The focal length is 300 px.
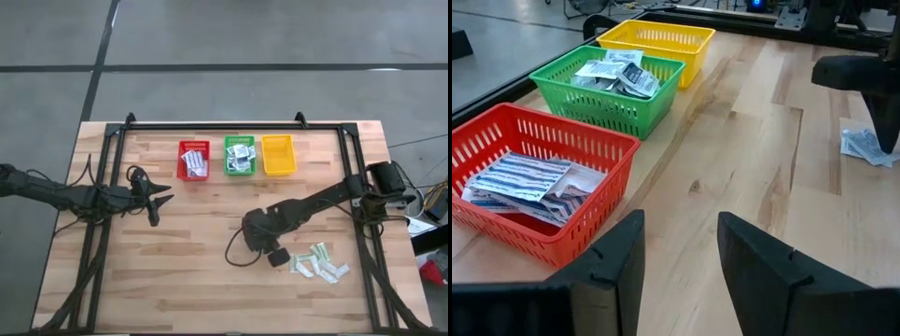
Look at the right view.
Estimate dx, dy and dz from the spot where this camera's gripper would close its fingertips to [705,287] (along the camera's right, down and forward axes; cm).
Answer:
(1.8, 6.4, 10.3)

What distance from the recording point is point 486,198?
218 mm

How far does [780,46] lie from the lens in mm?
603

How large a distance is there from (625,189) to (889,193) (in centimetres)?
24.7

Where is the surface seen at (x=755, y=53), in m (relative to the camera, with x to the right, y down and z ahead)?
(0.146, -0.210, 0.567)

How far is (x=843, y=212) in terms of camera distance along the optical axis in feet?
0.900

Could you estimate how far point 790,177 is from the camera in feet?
1.004

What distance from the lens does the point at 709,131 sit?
363 millimetres

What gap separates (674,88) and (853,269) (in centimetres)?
25.5

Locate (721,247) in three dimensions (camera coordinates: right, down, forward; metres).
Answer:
(0.015, 0.026, 0.101)

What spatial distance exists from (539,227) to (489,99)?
0.228 metres

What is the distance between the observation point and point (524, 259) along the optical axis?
8.62 inches

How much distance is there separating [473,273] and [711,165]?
226mm

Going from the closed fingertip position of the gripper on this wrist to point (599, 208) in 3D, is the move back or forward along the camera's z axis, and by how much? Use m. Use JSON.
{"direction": "forward", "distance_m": 0.116}

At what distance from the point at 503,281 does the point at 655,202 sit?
0.436ft

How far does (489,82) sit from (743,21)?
2299mm

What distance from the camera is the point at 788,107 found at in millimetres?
417

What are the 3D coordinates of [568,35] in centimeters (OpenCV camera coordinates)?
(-116.4, -143.3, 318.4)

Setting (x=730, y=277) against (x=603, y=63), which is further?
(x=603, y=63)

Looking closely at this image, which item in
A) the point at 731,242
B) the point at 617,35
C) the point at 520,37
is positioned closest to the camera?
the point at 731,242

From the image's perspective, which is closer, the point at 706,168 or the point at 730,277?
the point at 730,277

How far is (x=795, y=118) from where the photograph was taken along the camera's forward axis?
0.394 meters

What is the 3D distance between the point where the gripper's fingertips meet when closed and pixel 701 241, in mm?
140

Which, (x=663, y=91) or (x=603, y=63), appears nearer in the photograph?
(x=663, y=91)

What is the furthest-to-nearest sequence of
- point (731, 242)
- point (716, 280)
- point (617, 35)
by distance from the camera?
point (617, 35) → point (716, 280) → point (731, 242)

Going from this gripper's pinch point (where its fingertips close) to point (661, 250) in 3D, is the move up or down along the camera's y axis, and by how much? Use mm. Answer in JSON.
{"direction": "down", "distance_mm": 44}

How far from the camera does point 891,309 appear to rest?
0.129 feet
